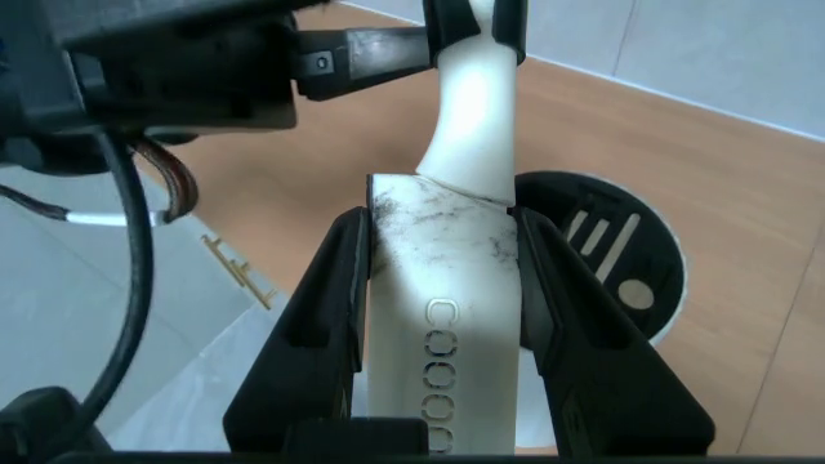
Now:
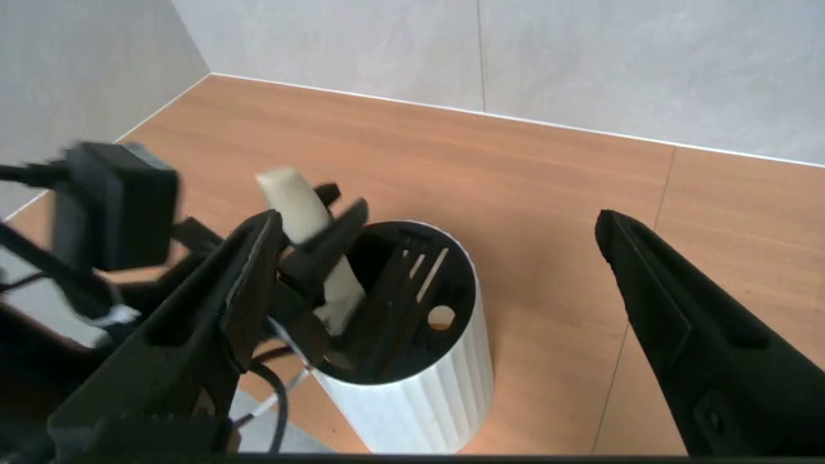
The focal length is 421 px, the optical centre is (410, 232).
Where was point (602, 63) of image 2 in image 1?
[799, 31]
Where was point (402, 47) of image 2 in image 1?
out of view
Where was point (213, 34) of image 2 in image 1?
out of view
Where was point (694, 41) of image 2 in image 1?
out of view
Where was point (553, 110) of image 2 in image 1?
[707, 83]
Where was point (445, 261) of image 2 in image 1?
[630, 228]
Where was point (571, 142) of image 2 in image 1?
[719, 123]
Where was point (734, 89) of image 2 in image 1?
out of view
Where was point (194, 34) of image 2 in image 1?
out of view
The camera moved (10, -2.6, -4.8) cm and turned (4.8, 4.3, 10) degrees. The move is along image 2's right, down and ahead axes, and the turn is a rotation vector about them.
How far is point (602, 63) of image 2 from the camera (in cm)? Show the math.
Same point in image 1: (799, 31)
Lens distortion: small
Corrected for the turn = (799, 31) rotated by (-4.8, -4.3, -10) degrees = (698, 28)
Disparity in x = 698 − 602 = 96 px
Pixels from centre = 698 − 410 = 288 px
Depth = (focal length × move right − pixels from centre × move ahead) / disparity = (421 × 10 − 288 × (-4.8)) / 96 = (4210 − (-1382.4)) / 96 = 5592.4 / 96 = 58.3 cm
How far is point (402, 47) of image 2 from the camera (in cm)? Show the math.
Same point in image 1: out of view, so can't triangulate
Depth ≈ 73.3 cm
